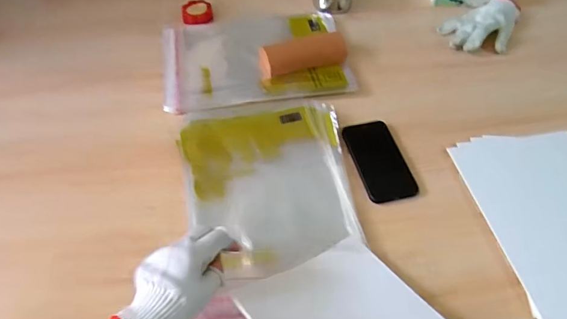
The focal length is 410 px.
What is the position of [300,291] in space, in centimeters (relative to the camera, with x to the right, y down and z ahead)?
(2.2, 16.6, 52.3)

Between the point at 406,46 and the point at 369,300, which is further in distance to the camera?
the point at 406,46

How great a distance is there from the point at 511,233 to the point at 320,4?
56.4cm

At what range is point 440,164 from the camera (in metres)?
0.644

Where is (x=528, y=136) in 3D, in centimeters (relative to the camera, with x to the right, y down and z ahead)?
(40.2, -3.7, 69.5)

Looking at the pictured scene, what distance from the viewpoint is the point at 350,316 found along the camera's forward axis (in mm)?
496

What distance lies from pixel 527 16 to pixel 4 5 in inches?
43.24

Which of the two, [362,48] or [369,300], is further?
[362,48]

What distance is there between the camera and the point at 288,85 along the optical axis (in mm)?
736

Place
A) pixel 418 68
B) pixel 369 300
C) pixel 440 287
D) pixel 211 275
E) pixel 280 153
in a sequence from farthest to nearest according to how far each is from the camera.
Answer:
pixel 418 68
pixel 280 153
pixel 440 287
pixel 369 300
pixel 211 275

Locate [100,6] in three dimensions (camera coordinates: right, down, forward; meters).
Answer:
(-0.429, -0.357, 0.954)

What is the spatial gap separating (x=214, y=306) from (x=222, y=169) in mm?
213

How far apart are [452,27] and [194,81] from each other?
516mm

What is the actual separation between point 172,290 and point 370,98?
18.88 inches

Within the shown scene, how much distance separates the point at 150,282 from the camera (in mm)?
418

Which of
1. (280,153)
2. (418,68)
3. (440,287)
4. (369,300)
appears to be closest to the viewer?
(369,300)

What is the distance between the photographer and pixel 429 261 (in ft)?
1.866

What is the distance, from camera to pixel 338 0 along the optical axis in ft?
2.781

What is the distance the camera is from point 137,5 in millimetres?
963

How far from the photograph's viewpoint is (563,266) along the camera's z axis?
2.160 ft

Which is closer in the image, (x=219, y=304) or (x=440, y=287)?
(x=219, y=304)

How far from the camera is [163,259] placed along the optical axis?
1.413 ft

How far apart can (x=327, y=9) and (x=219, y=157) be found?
42.4cm
